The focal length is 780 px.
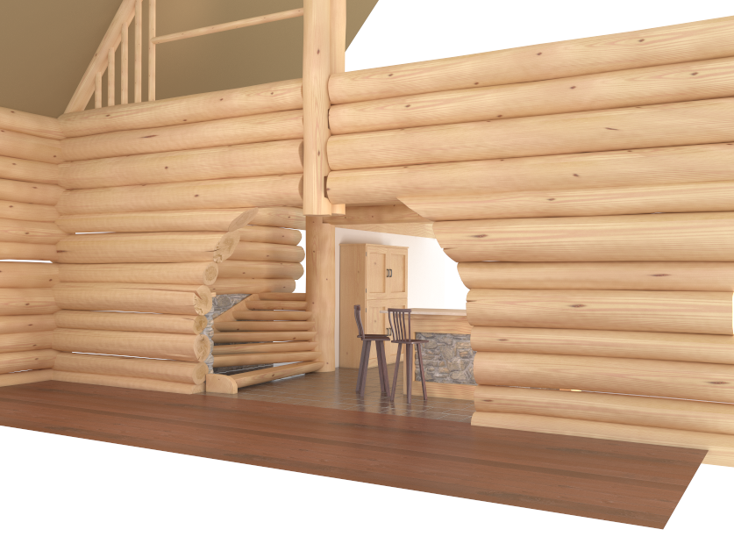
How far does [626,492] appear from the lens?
6.39 metres

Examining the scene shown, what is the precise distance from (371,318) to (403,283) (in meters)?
1.54

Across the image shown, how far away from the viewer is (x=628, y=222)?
8501 mm

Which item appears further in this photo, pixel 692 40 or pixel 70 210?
pixel 70 210

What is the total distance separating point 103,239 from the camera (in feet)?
41.3

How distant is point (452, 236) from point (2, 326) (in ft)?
24.4

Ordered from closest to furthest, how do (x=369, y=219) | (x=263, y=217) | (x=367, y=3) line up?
(x=369, y=219)
(x=263, y=217)
(x=367, y=3)

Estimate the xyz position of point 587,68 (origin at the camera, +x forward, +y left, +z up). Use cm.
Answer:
(886, -250, 234)

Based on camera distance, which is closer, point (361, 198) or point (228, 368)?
point (361, 198)

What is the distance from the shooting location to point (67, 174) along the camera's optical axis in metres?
12.9

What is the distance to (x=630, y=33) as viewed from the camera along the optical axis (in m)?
8.61

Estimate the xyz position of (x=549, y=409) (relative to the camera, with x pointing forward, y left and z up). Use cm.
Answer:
(891, -209, -153)

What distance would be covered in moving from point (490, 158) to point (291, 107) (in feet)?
10.1

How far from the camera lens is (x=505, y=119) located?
9.34 meters

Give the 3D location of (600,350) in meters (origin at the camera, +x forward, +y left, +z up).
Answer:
(8.65, -2.59, -0.83)

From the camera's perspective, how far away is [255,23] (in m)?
11.3

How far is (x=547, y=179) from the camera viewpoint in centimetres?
896

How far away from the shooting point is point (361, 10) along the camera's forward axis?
16.9 metres

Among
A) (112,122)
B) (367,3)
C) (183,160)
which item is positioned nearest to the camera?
(183,160)

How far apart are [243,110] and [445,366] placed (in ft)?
15.6

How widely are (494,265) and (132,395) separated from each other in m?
5.69

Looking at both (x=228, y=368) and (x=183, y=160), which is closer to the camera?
(x=183, y=160)

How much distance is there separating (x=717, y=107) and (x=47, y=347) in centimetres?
1067
